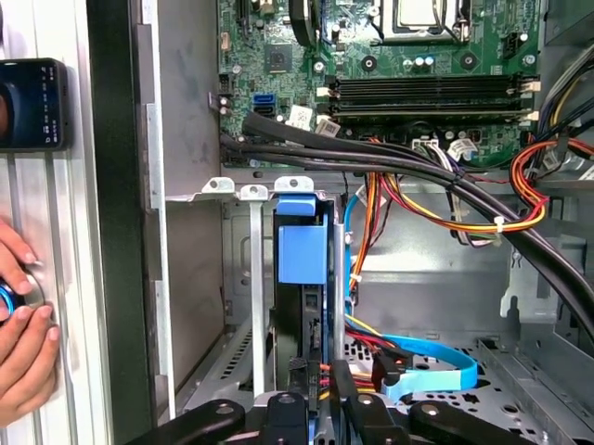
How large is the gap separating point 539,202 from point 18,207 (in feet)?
1.425

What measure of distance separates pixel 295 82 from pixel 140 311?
0.213m

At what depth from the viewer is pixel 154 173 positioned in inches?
6.14

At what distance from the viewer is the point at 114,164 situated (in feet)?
0.496

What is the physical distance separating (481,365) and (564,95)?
21.0 cm

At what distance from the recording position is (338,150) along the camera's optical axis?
22.7 cm

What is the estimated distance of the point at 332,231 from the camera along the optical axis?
0.569ft

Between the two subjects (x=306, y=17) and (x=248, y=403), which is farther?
(x=306, y=17)

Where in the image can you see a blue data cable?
[436,375]

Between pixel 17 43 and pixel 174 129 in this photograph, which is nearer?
pixel 174 129

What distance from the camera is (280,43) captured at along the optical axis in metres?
0.289

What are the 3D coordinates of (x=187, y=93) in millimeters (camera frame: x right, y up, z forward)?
(-73, 89, 242)

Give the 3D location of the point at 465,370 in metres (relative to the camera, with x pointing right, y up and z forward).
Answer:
(0.069, -0.058, 0.148)

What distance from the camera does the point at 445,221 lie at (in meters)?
0.217

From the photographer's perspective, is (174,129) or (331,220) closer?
(331,220)

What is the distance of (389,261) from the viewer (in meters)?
0.316

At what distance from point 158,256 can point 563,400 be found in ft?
0.855

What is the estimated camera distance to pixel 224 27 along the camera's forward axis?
0.292m
